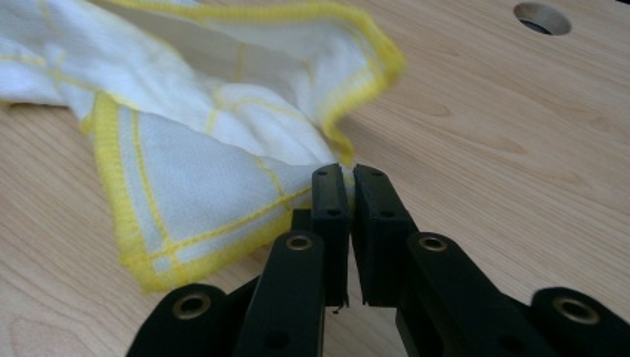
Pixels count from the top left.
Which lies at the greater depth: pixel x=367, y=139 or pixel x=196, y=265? pixel x=367, y=139
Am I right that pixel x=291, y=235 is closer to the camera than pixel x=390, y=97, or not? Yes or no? yes
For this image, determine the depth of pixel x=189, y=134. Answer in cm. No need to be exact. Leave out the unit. 14
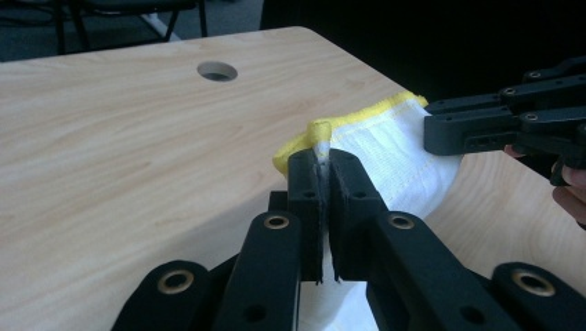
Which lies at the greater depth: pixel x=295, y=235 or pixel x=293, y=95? pixel x=293, y=95
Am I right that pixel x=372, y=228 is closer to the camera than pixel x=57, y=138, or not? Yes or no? yes
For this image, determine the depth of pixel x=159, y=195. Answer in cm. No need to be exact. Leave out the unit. 23
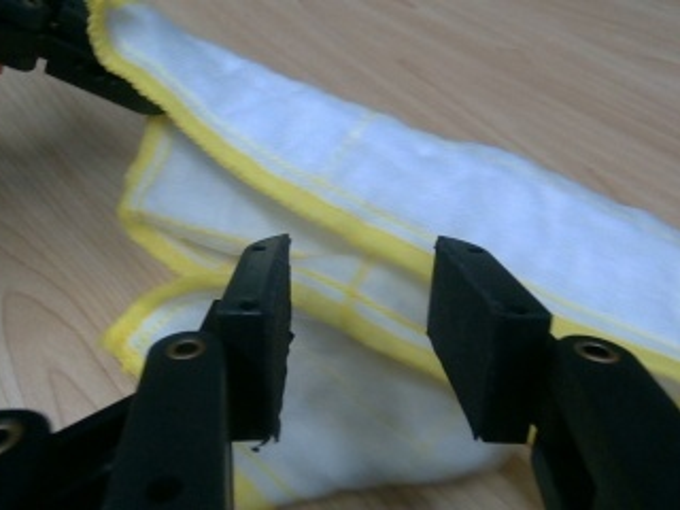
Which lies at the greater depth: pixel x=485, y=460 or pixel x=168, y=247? pixel x=168, y=247
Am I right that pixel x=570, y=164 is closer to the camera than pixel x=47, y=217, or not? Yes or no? no
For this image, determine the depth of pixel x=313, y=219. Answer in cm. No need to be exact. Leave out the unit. 11
